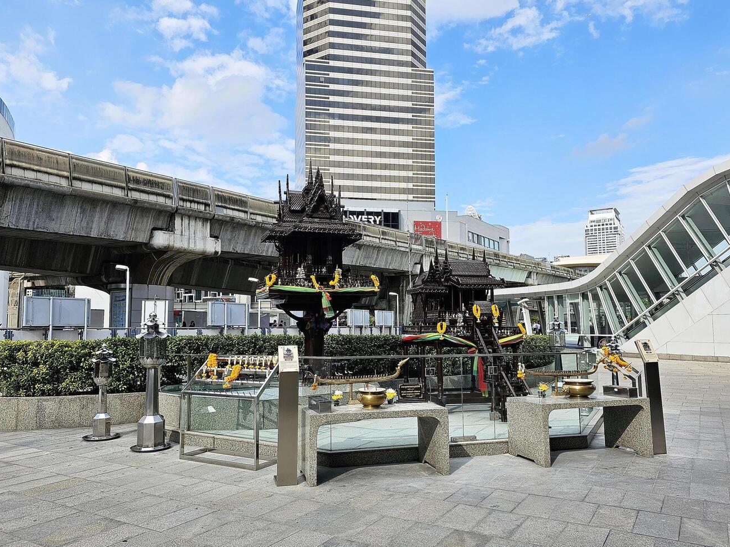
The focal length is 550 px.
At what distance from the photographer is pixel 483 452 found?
10807mm

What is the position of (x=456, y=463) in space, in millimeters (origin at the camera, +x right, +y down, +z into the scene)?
(1688, 3532, 10161)

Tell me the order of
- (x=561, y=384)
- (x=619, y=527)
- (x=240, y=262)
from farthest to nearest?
1. (x=240, y=262)
2. (x=561, y=384)
3. (x=619, y=527)

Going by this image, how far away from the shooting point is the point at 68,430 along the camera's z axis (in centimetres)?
1359

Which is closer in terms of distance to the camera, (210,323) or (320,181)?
(320,181)

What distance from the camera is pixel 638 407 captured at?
10711 millimetres

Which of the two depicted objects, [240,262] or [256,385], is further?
[240,262]

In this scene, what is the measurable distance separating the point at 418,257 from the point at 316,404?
42063 mm

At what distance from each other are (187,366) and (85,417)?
3.95m

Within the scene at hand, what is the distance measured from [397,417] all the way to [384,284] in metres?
44.9

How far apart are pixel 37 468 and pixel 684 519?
10.4m

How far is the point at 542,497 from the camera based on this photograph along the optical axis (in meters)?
7.97

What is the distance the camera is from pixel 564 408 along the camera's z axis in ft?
33.1

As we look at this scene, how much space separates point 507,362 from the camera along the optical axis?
51.3 ft

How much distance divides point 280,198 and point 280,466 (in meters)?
14.2

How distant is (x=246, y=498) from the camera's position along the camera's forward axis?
8.04m

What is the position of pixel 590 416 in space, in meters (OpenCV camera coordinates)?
(4.99, 3.18, 12.20)

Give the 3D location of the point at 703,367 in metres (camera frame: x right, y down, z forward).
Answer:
(18.79, 5.23, 30.67)

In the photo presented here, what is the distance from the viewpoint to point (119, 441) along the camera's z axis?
39.9 feet

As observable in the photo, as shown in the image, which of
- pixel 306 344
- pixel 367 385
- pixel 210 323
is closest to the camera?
pixel 367 385

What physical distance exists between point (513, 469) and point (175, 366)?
10.3 meters

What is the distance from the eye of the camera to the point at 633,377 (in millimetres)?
11183

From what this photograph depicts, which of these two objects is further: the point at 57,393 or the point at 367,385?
the point at 57,393
